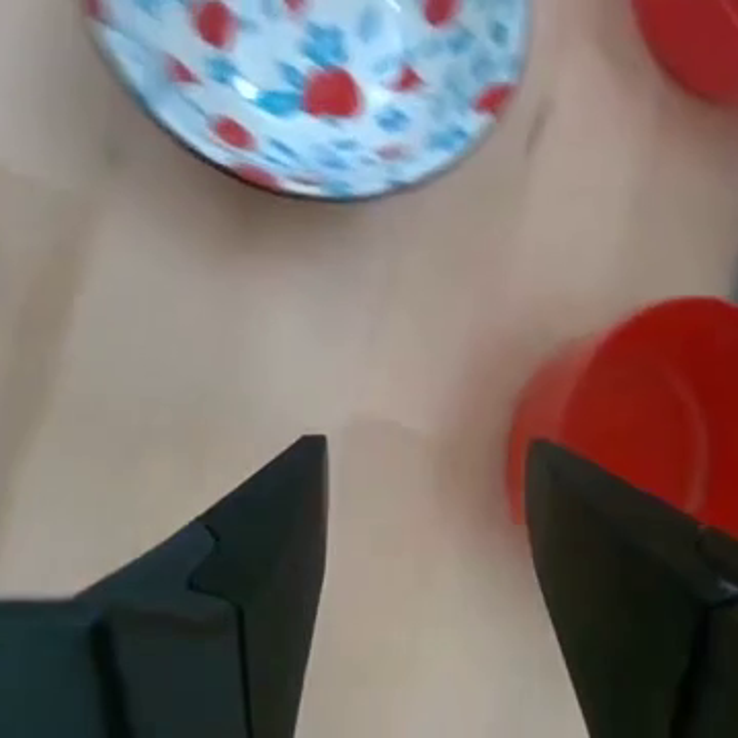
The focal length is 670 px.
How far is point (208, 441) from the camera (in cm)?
21.5
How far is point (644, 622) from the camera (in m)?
0.074
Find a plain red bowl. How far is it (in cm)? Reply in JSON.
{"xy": [677, 400], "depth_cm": 27.1}
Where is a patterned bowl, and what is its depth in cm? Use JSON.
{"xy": [335, 95], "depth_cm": 21.5}
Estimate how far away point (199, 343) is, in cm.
21.4
